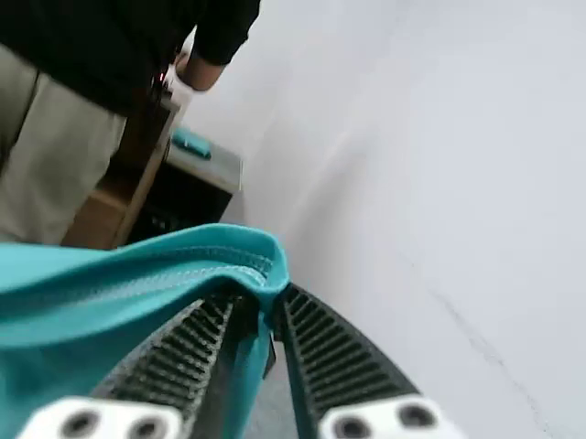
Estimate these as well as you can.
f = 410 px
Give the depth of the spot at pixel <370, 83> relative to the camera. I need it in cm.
137.3
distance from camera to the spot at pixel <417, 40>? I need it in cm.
120.1
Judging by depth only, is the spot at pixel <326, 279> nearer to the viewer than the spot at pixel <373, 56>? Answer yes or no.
yes
